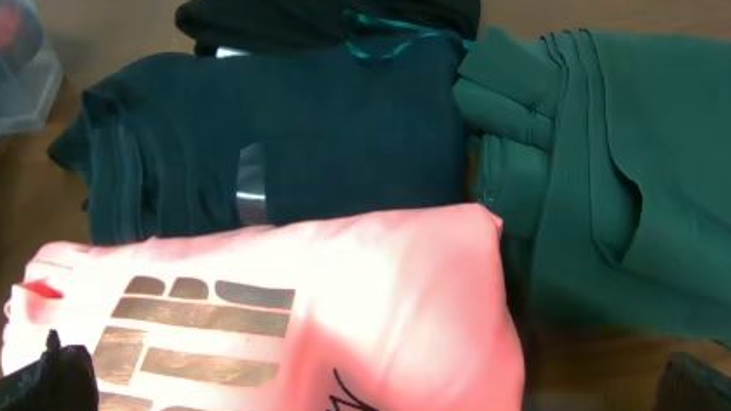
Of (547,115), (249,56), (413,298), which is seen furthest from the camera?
(249,56)

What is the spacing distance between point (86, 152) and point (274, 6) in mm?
126

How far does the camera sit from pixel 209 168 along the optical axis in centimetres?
23.0

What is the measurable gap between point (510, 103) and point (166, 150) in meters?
0.142

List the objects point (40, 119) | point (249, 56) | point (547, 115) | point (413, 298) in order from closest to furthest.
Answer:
point (413, 298), point (547, 115), point (249, 56), point (40, 119)

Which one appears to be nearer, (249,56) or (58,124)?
(249,56)

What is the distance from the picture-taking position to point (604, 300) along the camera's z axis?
0.644 ft

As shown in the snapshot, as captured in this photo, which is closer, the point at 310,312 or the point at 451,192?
the point at 310,312

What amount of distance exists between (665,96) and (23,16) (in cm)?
31.9

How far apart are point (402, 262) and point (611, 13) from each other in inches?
11.11

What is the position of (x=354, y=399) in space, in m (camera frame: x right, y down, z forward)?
(-0.003, 0.054, 0.160)

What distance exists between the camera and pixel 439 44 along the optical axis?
0.817ft

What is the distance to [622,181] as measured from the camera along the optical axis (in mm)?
190

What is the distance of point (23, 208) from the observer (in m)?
0.296

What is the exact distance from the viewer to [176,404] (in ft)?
0.522

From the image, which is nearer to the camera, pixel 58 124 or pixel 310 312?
pixel 310 312

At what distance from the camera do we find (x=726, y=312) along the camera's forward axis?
0.183 m

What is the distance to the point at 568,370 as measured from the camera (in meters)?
0.219

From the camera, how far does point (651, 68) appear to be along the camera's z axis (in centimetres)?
21.1

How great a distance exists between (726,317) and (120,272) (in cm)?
19.9

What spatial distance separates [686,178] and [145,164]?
0.206m

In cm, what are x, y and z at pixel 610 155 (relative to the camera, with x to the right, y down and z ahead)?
(8.5, -1.7, 19.4)

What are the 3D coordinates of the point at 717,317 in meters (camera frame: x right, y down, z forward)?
(0.117, 0.037, 0.186)
